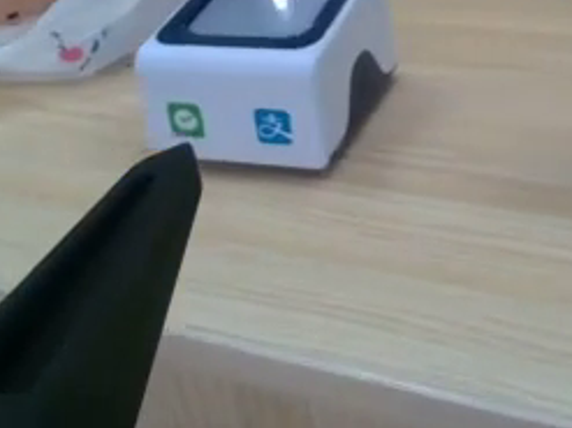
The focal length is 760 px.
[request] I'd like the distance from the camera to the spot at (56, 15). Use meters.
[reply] 0.490 metres.
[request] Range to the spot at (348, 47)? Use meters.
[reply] 0.367 metres.
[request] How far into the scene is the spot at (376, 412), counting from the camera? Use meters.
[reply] 0.273 metres.
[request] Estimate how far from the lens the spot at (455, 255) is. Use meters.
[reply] 0.309 metres.
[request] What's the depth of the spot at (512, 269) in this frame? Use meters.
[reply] 0.294 metres.
